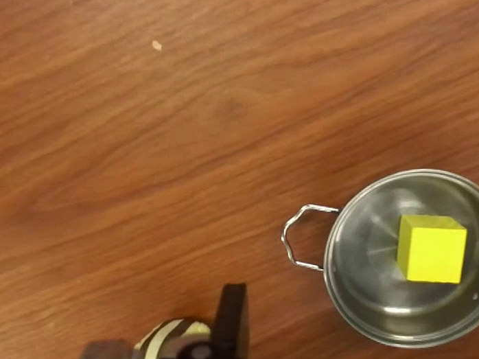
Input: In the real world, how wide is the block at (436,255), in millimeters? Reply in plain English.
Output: For the block at (436,255), the width is 37 millimeters.
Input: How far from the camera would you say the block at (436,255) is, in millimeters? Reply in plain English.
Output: The block at (436,255) has a depth from the camera of 275 millimeters.
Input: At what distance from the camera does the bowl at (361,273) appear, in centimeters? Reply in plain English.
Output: The camera is separated from the bowl at (361,273) by 30.7 centimeters.
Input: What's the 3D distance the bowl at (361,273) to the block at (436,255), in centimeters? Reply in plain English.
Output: The actual distance between the bowl at (361,273) and the block at (436,255) is close to 5.0 centimeters.
